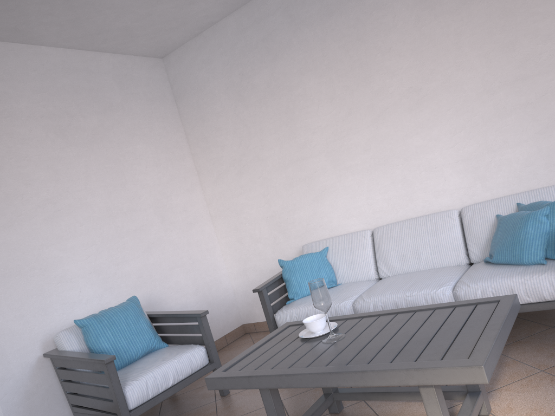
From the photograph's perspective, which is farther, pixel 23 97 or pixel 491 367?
pixel 23 97

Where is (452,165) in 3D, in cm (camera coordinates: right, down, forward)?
(125, -31, 345)

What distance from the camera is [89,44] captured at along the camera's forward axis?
13.2 feet

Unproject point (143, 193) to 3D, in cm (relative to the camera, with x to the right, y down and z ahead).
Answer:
(-119, -13, 425)

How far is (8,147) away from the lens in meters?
3.41

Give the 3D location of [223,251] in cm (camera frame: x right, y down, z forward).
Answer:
(-55, 44, 484)

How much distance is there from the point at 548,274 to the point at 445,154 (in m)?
1.22

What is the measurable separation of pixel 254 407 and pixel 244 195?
2.11m

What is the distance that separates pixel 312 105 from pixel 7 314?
2711 millimetres

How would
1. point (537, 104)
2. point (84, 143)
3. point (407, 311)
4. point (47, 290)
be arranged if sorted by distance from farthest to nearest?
point (84, 143)
point (47, 290)
point (537, 104)
point (407, 311)

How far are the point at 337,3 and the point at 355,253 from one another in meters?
1.94

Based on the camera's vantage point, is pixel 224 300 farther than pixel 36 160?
Yes

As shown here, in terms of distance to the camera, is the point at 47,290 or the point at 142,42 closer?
the point at 47,290

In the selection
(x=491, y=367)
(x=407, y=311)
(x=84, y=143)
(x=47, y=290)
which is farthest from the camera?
(x=84, y=143)

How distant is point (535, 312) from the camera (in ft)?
10.1

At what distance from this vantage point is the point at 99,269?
12.3 ft

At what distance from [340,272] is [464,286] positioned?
1147 millimetres

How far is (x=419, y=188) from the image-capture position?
11.8 feet

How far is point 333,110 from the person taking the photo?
153 inches

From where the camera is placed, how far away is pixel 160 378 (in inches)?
117

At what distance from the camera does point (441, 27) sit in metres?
3.33

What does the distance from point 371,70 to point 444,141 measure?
776 mm

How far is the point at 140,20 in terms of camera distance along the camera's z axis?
12.7 ft
